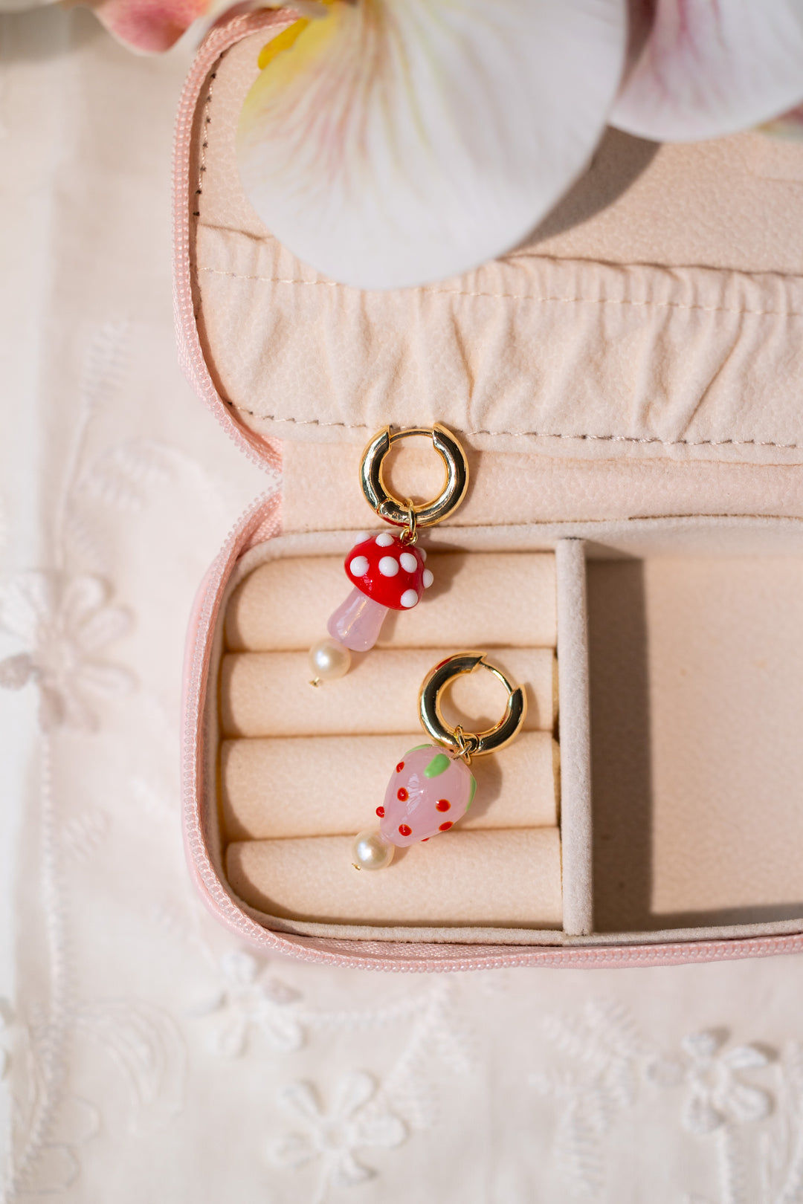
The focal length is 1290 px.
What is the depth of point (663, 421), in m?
0.17
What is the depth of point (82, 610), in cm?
19.3
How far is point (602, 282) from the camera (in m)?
0.16
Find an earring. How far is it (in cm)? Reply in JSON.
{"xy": [387, 553], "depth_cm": 16.6}
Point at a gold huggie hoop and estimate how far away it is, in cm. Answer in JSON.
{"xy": [406, 507], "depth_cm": 17.0}
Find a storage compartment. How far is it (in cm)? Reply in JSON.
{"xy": [372, 728], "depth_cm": 17.9}
